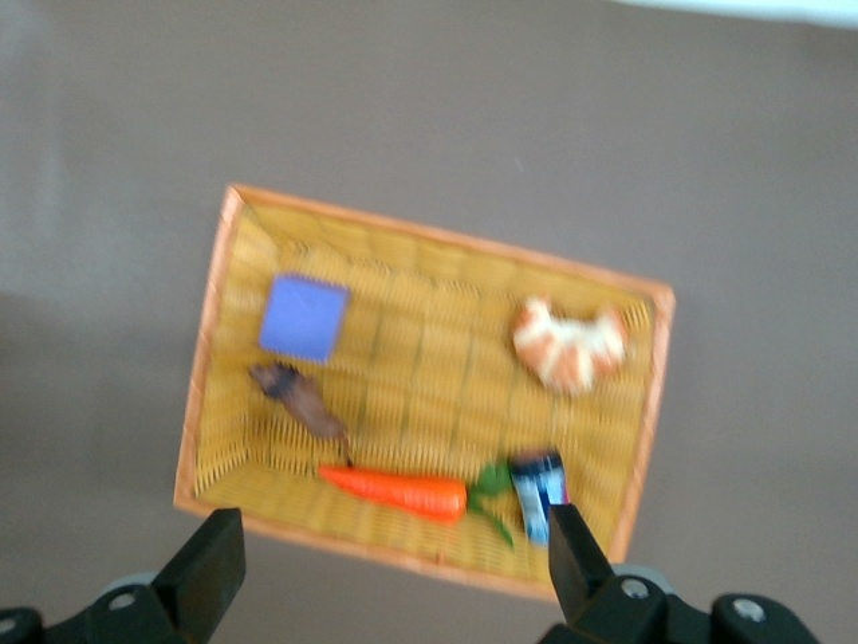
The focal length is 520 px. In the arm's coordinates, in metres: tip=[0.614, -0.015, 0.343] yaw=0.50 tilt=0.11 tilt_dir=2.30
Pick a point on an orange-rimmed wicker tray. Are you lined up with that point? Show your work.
Orange-rimmed wicker tray: at (426, 383)
Spot straight below the gripper: (426, 382)
Gap right in the picture ≈ 0.001 m
Gap up in the picture ≈ 0.000 m
Picture right, in the arm's axes = (cos(yaw), sin(yaw)) = (cos(0.50), sin(0.50)) = (0.878, 0.479)
Picture up, in the arm's axes = (-sin(yaw), cos(yaw)) = (-0.479, 0.878)
Move = gap right × picture right + gap up × picture up = 0.001 × (0.878, 0.479) + 0.000 × (-0.479, 0.878) = (0.001, 0.000) m
New position = tip + move = (0.614, -0.015) + (0.001, 0.000) = (0.615, -0.015) m
Length of the move = √(0.001² + 0.000²) = 0.001 m
Lined up (within 0.02 m)? 0.001 < 0.02, so yes
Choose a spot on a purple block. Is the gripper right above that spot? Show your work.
Purple block: at (302, 322)
Spot straight below the gripper: (426, 382)
Gap right in the picture ≈ -0.102 m
Gap up in the picture ≈ 0.059 m
Picture right, in the arm's axes = (cos(yaw), sin(yaw)) = (cos(0.50), sin(0.50)) = (0.878, 0.479)
Picture up, in the arm's axes = (-sin(yaw), cos(yaw)) = (-0.479, 0.878)
Move = gap right × picture right + gap up × picture up = -0.102 × (0.878, 0.479) + 0.059 × (-0.479, 0.878) = (-0.118, 0.003) m
New position = tip + move = (0.614, -0.015) + (-0.118, 0.003) = (0.496, -0.012) m
Length of the move = √((-0.118)² + 0.003²) = 0.118 m
Lined up (within 0.02 m)? 0.118 ≥ 0.02, so no
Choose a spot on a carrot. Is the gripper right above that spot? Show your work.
Carrot: at (433, 497)
Spot straight below the gripper: (426, 382)
Gap right in the picture ≈ 0.007 m
Gap up in the picture ≈ -0.102 m
Picture right, in the arm's axes = (cos(yaw), sin(yaw)) = (cos(0.50), sin(0.50)) = (0.878, 0.479)
Picture up, in the arm's axes = (-sin(yaw), cos(yaw)) = (-0.479, 0.878)
Move = gap right × picture right + gap up × picture up = 0.007 × (0.878, 0.479) + (-0.102) × (-0.479, 0.878) = (0.055, -0.086) m
New position = tip + move = (0.614, -0.015) + (0.055, -0.086) = (0.669, -0.101) m
Length of the move = √(0.055² + (-0.086)²) = 0.102 m
Lined up (within 0.02 m)? 0.102 ≥ 0.02, so no
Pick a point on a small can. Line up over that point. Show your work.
Small can: at (538, 472)
Spot straight below the gripper: (426, 382)
Gap right in the picture ≈ 0.101 m
Gap up in the picture ≈ -0.077 m
Picture right, in the arm's axes = (cos(yaw), sin(yaw)) = (cos(0.50), sin(0.50)) = (0.878, 0.479)
Picture up, in the arm's axes = (-sin(yaw), cos(yaw)) = (-0.479, 0.878)
Move = gap right × picture right + gap up × picture up = 0.101 × (0.878, 0.479) + (-0.077) × (-0.479, 0.878) = (0.126, -0.019) m
New position = tip + move = (0.614, -0.015) + (0.126, -0.019) = (0.740, -0.034) m
Length of the move = √(0.126² + (-0.019)²) = 0.127 m
Lined up already (within 0.02 m)? 0.127 ≥ 0.02, so no
